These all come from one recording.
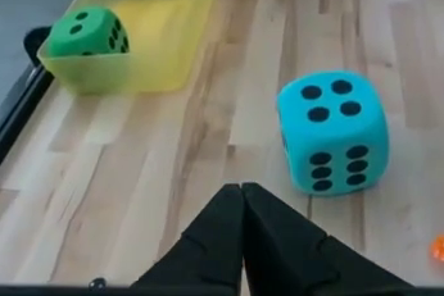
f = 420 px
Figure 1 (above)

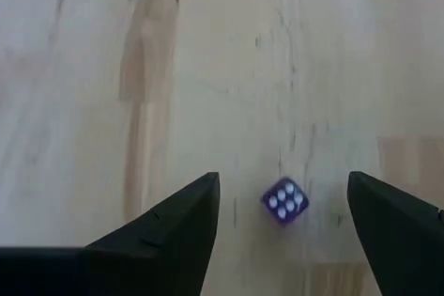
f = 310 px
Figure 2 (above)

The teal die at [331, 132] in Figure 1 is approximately 80 millimetres in width.
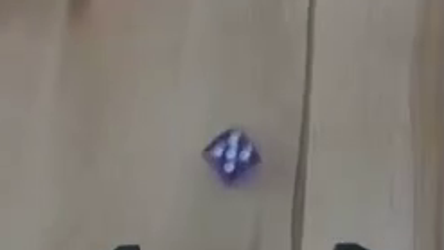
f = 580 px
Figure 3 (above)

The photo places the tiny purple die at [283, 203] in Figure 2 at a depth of 112 millimetres.
